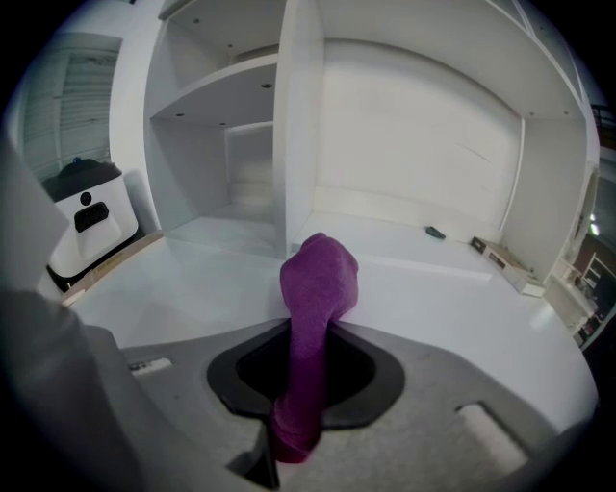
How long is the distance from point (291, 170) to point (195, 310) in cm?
18.7

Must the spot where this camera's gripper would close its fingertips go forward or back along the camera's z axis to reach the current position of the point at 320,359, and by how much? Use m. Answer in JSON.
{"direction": "back", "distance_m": 0.025}

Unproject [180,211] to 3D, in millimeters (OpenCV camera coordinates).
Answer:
(-284, -79, 253)

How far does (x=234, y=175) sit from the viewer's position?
1.252 ft

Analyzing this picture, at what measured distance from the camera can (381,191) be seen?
346mm

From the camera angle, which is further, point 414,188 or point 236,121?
point 414,188

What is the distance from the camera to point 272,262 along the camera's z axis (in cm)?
19.8

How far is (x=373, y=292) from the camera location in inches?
6.33

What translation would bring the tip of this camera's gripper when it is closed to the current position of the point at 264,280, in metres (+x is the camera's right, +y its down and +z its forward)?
(-0.048, -0.014, 0.062)

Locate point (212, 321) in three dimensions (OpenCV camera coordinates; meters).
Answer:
(-0.092, 0.069, 0.113)

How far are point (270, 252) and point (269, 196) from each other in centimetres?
25.0

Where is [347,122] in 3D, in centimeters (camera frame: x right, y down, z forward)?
(9.3, -30.5, 28.4)

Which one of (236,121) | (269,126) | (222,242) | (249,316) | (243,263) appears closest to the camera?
(249,316)

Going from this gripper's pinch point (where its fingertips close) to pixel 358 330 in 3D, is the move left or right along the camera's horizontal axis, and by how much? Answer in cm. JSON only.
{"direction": "right", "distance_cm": 3.8}

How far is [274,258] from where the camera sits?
0.670ft

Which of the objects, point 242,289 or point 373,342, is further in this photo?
point 242,289

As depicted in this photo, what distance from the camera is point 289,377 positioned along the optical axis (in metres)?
0.08

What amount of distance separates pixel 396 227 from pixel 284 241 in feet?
0.94

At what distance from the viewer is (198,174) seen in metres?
0.28

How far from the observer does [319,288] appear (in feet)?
0.33

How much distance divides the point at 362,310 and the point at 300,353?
0.08 m

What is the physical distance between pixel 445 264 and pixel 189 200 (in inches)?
21.06

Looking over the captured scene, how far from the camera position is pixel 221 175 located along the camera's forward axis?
354mm

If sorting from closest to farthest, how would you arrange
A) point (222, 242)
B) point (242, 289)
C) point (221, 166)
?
point (242, 289), point (222, 242), point (221, 166)

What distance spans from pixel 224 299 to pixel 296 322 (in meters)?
0.09

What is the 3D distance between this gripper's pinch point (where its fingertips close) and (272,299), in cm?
5.0
